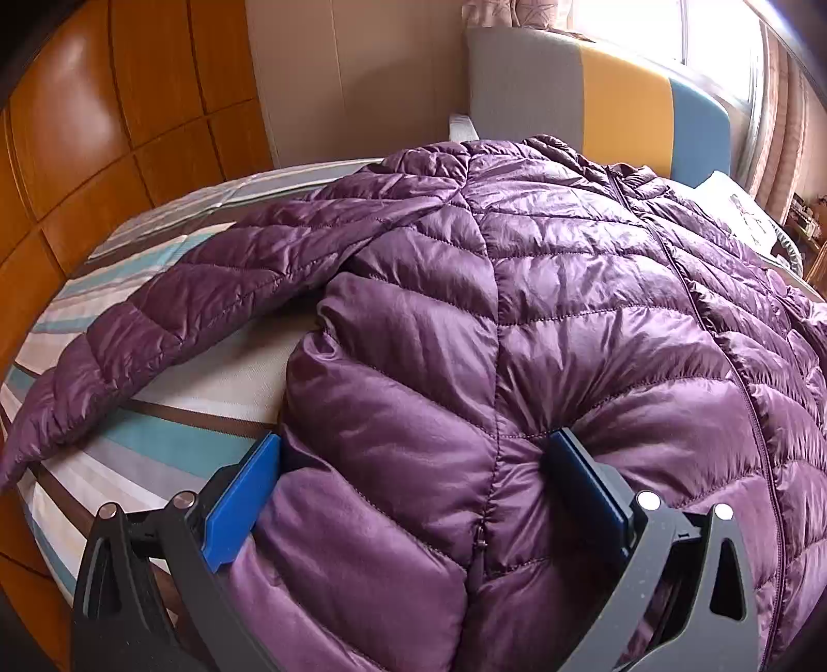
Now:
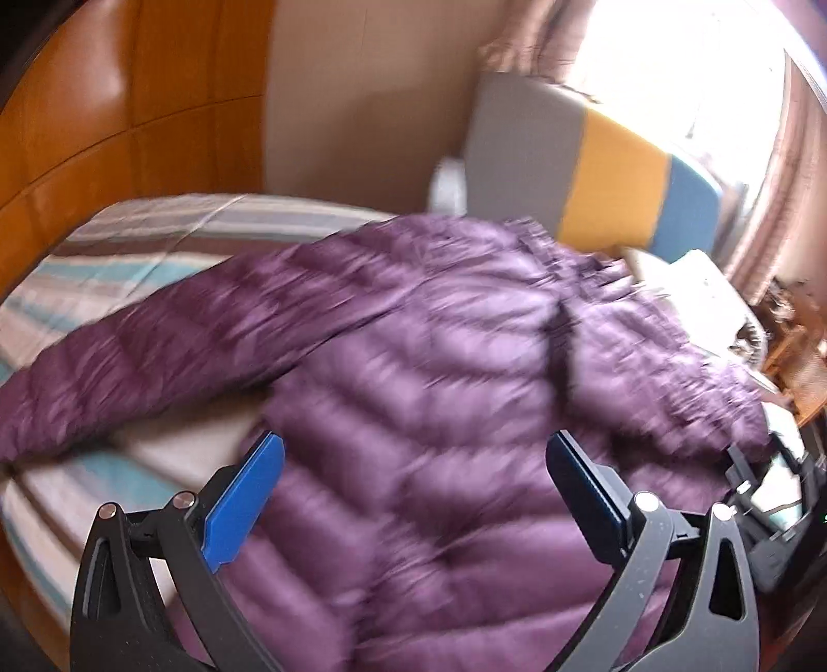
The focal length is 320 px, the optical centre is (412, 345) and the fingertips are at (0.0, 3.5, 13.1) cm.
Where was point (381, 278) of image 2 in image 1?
[416, 189]
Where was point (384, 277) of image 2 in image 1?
[419, 187]
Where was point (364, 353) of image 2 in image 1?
[414, 246]
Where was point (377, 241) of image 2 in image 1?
[405, 165]
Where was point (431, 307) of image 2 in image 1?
[474, 204]
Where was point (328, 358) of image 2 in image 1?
[376, 254]
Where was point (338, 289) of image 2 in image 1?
[374, 203]
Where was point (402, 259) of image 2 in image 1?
[435, 174]
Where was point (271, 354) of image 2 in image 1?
[313, 261]
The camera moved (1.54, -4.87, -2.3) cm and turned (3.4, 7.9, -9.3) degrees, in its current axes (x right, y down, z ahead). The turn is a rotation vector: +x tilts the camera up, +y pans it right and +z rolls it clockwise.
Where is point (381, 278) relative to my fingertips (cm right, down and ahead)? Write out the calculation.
In image 1: (416, 189)
Lens distortion: too large to triangulate
Estimated depth ~ 24.0 cm
Right of the camera = (x - centre x) * depth / focal length = (381 - 412) * 24.0 / 320 = -2.3 cm
Down from the camera = (y - centre y) * depth / focal length = (278 - 345) * 24.0 / 320 = -5.0 cm
From the fingertips = (right, down, depth) - fingertips = (-2.3, -5.0, 24.0) - (0.0, 3.5, 13.1) = (-2.3, -8.5, 10.9) cm
If I closed now, would that point be between the fingertips? no
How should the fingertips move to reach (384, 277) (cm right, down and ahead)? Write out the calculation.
In image 1: (419, 187)
Lens distortion: too large to triangulate
Estimated depth ~ 24.2 cm
Right of the camera = (x - centre x) * depth / focal length = (384 - 412) * 24.2 / 320 = -2.1 cm
Down from the camera = (y - centre y) * depth / focal length = (277 - 345) * 24.2 / 320 = -5.1 cm
From the fingertips = (right, down, depth) - fingertips = (-2.1, -5.1, 24.2) - (0.0, 3.5, 13.1) = (-2.1, -8.6, 11.1) cm
If I closed now, would that point be between the fingertips? no
